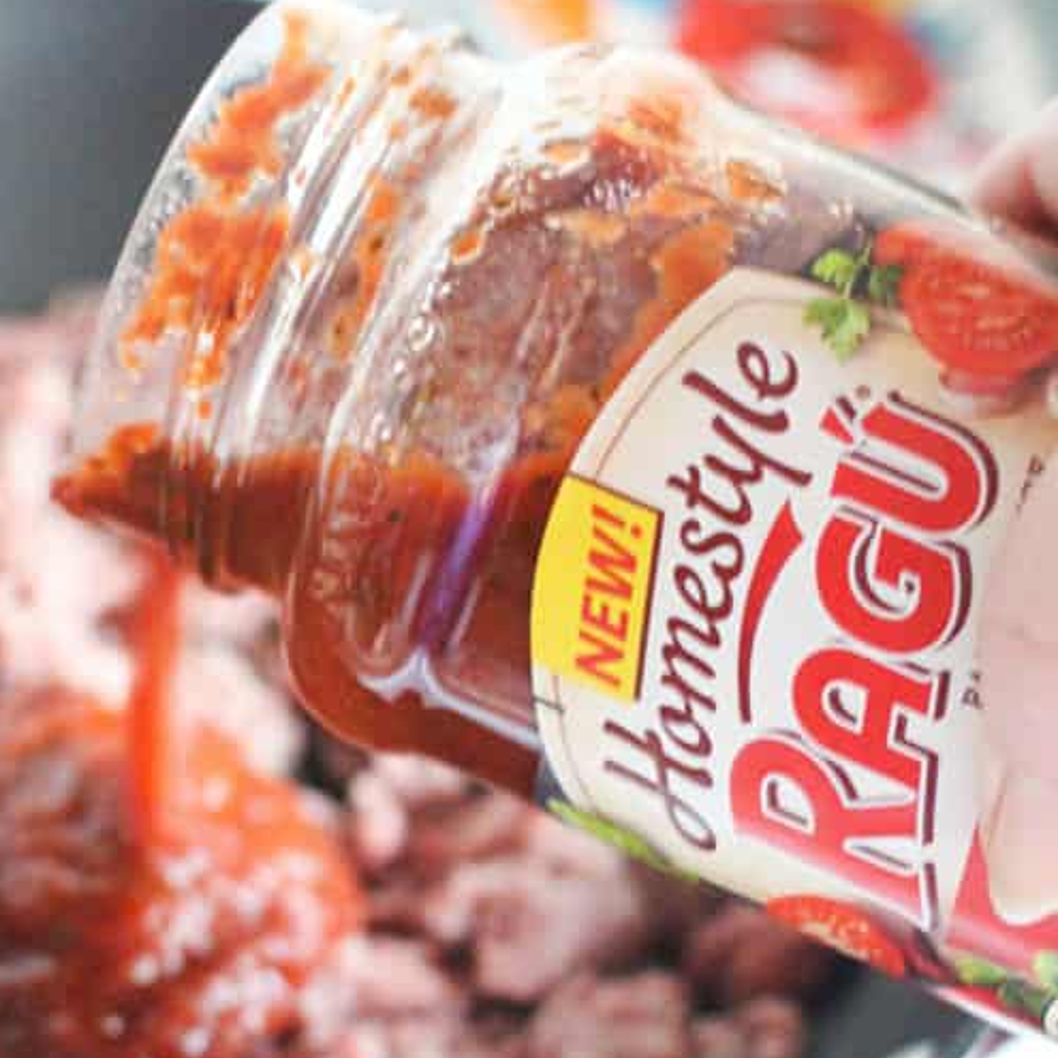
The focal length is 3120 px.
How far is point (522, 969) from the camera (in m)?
0.450
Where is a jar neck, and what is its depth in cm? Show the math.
Position in the image: (266, 278)
Endpoints: (154, 535), (377, 18)
Size in pixels = sqrt((377 - 154)^2 + (535 - 18)^2) = 563 px
True size ≈ 6.8 cm
Depth = focal length * true size / size in pixels = 3120 * 6.8 / 563 = 37.7 cm
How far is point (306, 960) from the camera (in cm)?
44.7
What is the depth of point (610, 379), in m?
0.356
